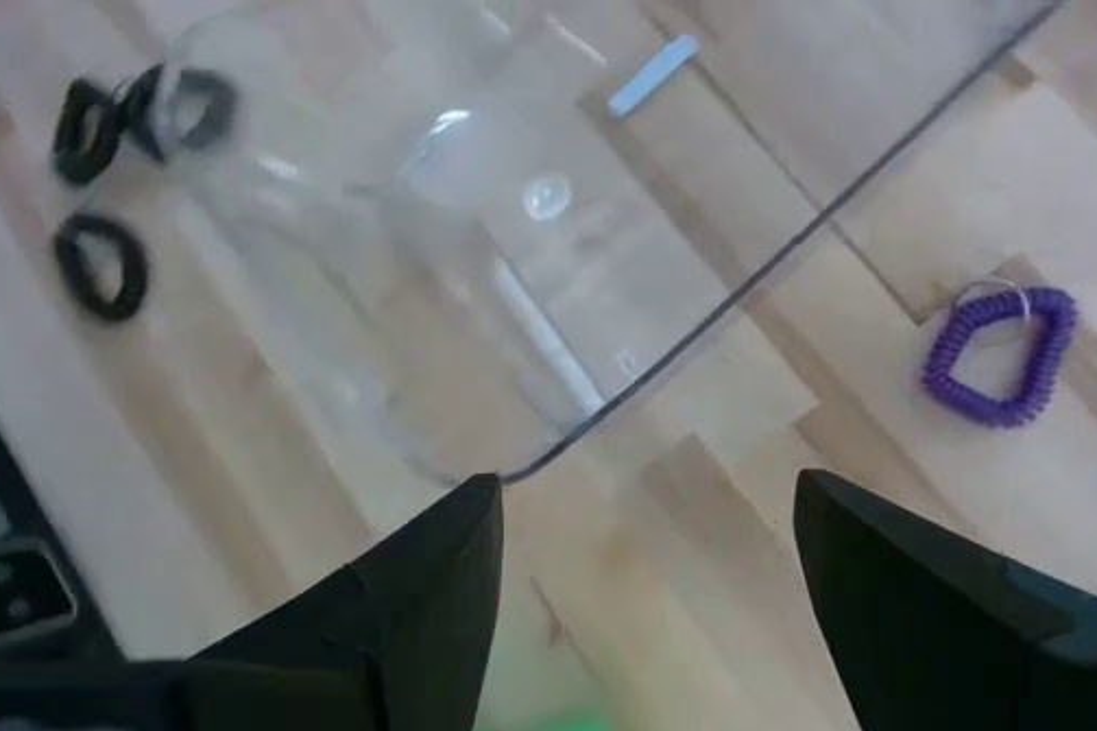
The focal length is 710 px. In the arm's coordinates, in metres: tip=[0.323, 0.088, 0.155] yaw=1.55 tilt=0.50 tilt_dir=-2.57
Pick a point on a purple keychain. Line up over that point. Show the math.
Purple keychain: at (1002, 352)
Spot straight below the gripper: (751, 466)
Error right in the image ~ 0.086 m
Error up in the image ~ 0.042 m
Image right, in the arm's axes = (cos(yaw), sin(yaw)) = (cos(1.55), sin(1.55)) = (0.021, 1.000)
Image up, in the arm's axes = (-sin(yaw), cos(yaw)) = (-1.000, 0.021)
Move = error right * image right + error up * image up = 0.086 * (0.021, 1.000) + 0.042 * (-1.000, 0.021) = (-0.040, 0.087) m
Goal = tip + move = (0.323, 0.088) + (-0.040, 0.087) = (0.283, 0.175) m
Length of the move = sqrt((-0.040)**2 + 0.087**2) = 0.096 m
Lined up before moving (within 0.02 m)? 0.096 >= 0.02, so no
